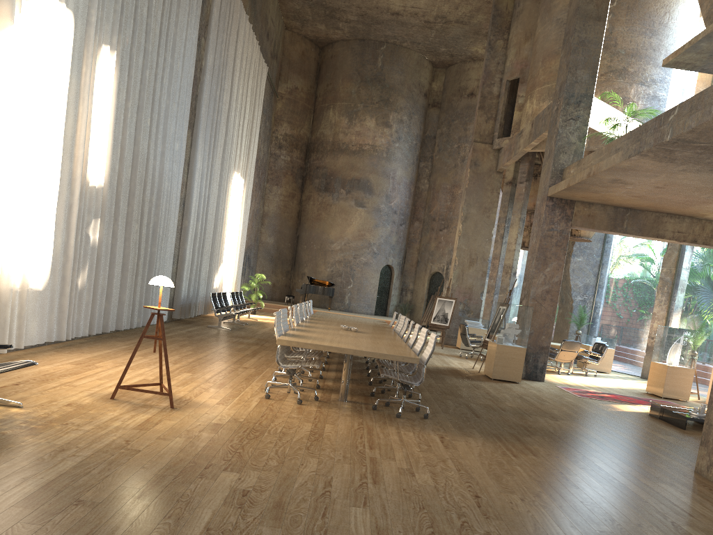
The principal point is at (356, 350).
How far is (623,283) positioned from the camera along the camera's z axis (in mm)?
34258

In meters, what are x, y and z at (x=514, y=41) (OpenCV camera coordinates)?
(4.85, -9.45, 18.73)

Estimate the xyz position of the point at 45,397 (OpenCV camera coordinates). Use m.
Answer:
(-2.95, 0.45, 5.82)

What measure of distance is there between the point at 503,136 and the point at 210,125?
33.4ft

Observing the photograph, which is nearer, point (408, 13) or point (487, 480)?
point (487, 480)

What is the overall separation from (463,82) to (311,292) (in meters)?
11.2

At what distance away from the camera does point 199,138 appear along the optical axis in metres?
14.5

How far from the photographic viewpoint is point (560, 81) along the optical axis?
12830 millimetres

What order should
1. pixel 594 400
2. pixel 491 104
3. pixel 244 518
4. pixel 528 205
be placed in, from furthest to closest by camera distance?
pixel 528 205, pixel 491 104, pixel 594 400, pixel 244 518

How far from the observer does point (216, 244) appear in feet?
57.9

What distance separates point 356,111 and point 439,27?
179 inches

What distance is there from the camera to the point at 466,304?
19.9m

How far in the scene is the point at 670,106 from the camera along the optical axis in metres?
15.5

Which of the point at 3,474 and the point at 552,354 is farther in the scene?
the point at 552,354

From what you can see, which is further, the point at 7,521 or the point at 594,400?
the point at 594,400

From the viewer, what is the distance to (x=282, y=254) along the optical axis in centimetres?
2704

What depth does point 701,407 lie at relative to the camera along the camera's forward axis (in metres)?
9.57

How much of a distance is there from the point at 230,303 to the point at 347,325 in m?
11.1

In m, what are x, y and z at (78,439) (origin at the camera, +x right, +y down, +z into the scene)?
(-2.13, 0.68, 4.68)

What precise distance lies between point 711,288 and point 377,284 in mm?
17999

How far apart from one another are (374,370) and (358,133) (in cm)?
1801

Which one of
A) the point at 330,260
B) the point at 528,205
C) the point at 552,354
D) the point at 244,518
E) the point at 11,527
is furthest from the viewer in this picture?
the point at 330,260

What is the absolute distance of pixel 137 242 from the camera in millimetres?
11307
